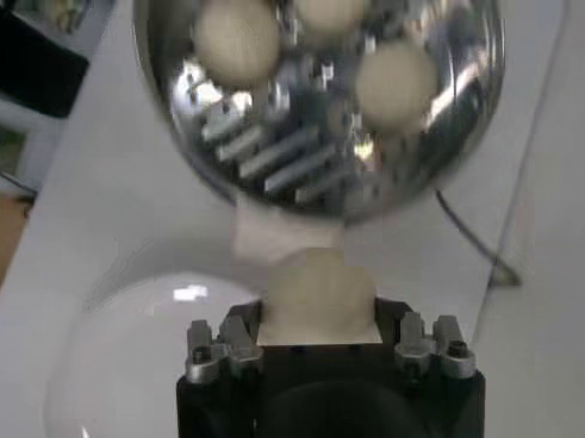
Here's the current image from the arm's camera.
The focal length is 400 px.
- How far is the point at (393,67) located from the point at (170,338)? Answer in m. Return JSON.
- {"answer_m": 0.393}
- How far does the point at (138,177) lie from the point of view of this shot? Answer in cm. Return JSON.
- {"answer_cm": 50.5}
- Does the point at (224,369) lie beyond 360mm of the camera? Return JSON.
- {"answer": false}
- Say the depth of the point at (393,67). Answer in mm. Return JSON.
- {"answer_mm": 346}
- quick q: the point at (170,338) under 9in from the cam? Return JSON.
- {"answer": false}
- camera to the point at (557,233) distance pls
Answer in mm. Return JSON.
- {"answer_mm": 545}
